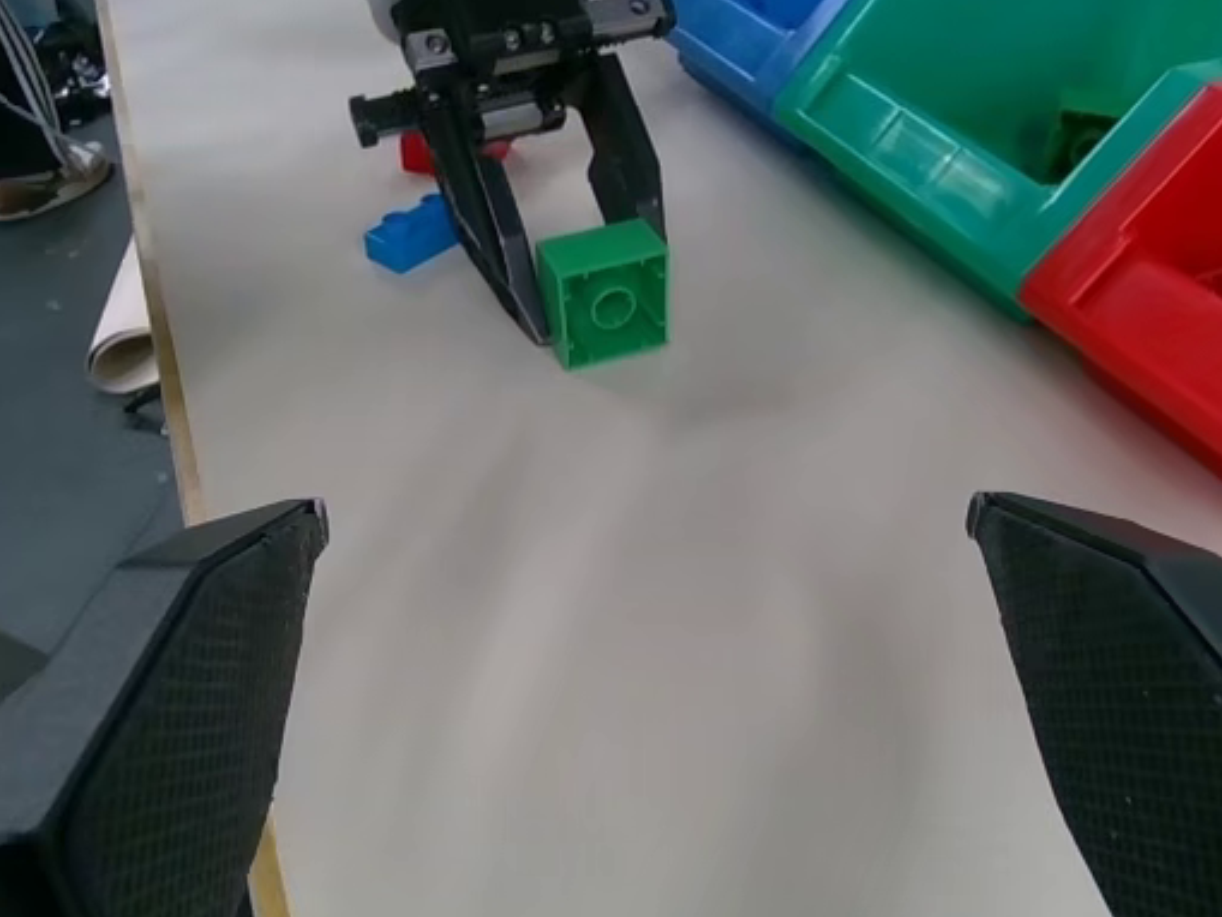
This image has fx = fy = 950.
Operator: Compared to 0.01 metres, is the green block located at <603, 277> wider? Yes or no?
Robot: Yes.
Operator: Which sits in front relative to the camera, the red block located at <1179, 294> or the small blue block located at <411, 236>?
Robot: Should be the red block.
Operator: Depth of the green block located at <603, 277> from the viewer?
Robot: Looks like 0.247 metres.
